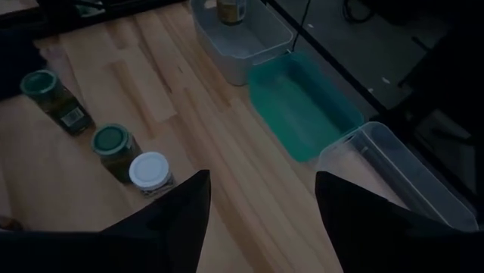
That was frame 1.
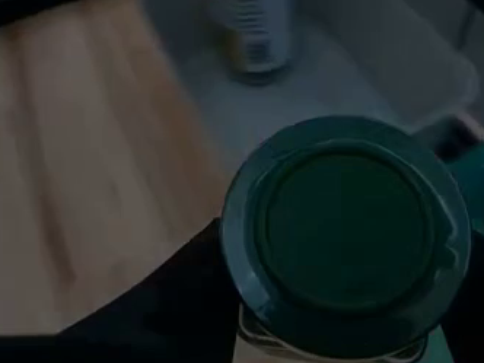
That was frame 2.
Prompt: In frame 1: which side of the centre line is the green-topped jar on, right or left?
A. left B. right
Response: A.

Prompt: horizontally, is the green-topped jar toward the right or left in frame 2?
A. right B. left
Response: A.

